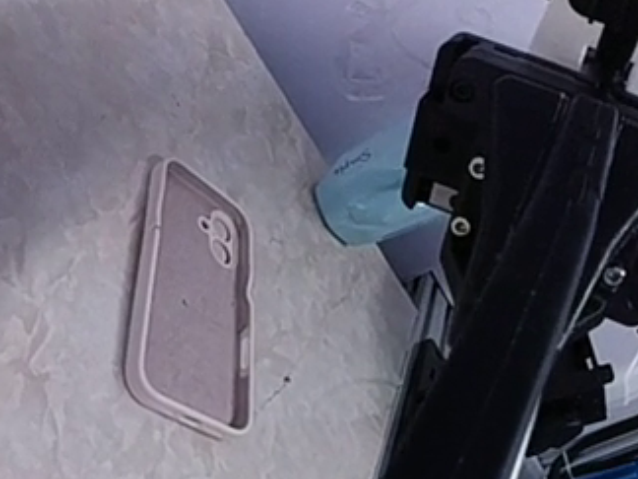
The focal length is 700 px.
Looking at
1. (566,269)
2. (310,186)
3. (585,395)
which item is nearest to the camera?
(566,269)

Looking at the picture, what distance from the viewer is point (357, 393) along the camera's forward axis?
47.3 centimetres

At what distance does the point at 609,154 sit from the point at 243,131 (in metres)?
0.39

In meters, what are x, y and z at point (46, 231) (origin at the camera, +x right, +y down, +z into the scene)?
(-0.122, -0.005, 0.295)

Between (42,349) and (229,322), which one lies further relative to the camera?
(229,322)

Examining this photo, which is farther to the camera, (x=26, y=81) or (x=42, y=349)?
(x=26, y=81)

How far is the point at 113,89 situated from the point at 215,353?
16.1 cm

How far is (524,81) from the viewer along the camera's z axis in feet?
0.60

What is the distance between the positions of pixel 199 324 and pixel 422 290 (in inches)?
14.62

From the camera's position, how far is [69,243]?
305 mm

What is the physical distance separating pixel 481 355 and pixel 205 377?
27.9 cm

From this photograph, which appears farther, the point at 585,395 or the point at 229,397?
the point at 585,395

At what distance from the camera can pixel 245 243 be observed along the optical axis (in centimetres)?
42.2

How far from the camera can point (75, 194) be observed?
0.32 meters

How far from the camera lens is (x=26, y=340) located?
0.26 m

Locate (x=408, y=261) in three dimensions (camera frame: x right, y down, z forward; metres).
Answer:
(0.092, 0.022, 0.710)

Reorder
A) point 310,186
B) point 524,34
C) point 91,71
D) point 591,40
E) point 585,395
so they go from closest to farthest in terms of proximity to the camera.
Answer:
1. point 591,40
2. point 91,71
3. point 585,395
4. point 310,186
5. point 524,34

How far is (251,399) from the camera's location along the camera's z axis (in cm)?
35.0

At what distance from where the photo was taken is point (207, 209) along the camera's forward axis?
0.41m

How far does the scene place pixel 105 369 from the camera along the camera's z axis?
0.956 ft

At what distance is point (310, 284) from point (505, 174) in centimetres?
32.6

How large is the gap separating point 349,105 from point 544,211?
1.874ft

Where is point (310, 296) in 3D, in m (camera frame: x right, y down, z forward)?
(-0.006, 0.039, 0.477)
